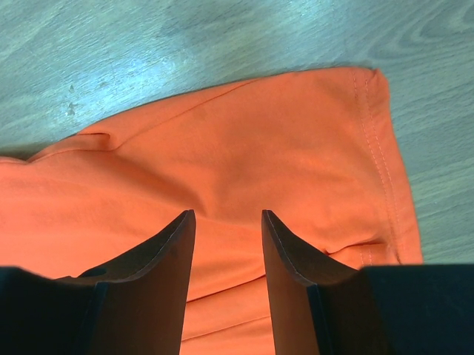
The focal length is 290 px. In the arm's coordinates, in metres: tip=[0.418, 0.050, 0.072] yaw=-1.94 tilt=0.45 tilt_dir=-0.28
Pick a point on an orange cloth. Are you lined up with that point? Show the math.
Orange cloth: pixel (295, 144)
Going straight down, the gripper lands at: (233, 174)
Offset right in the image ≈ 0.040 m
Offset up in the image ≈ 0.022 m
Image right, in the arm's axes = (cos(yaw), sin(yaw)) = (cos(-1.94), sin(-1.94)) = (-0.361, -0.933)
Image up, in the arm's axes = (-sin(yaw), cos(yaw)) = (0.933, -0.361)
Move = offset right × image right + offset up × image up = 0.040 × (-0.361, -0.933) + 0.022 × (0.933, -0.361) = (0.006, -0.045) m
Target = tip + move = (0.418, 0.050) + (0.006, -0.045) = (0.424, 0.005) m
Distance to move = √(0.006² + (-0.045)²) = 0.045 m
Lined up (within 0.02 m)? 0.045 ≥ 0.02, so no
